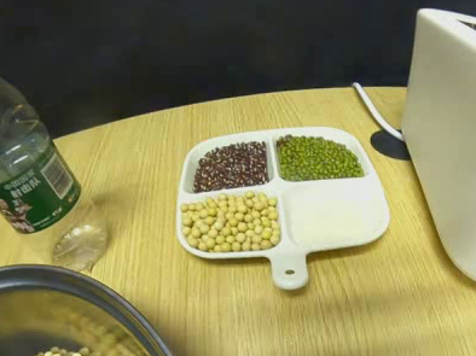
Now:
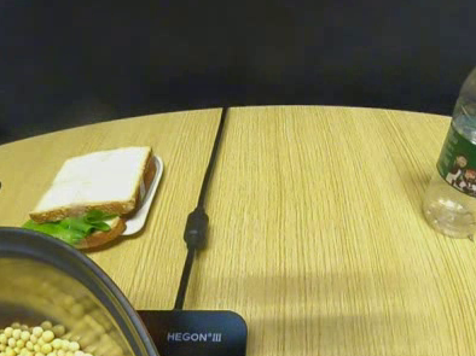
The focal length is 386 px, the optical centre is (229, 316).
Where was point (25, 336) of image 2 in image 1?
out of view
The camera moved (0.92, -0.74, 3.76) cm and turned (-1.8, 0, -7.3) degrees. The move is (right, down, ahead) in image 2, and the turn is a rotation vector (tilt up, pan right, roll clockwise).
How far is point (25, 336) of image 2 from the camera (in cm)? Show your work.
In image 1: out of view, so can't triangulate
Depth ≈ 20.8 cm
